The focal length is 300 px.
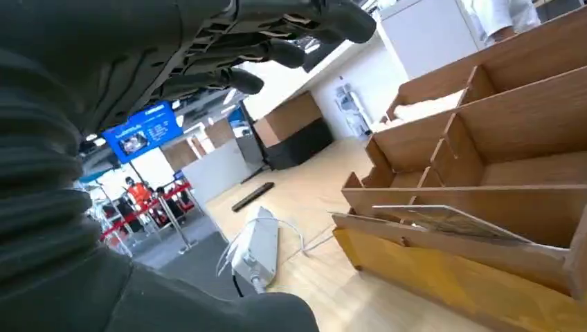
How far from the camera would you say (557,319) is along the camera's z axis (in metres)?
0.134

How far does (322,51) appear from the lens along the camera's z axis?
70.7 centimetres

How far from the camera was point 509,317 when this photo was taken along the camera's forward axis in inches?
6.30

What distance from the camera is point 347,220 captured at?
0.870 feet
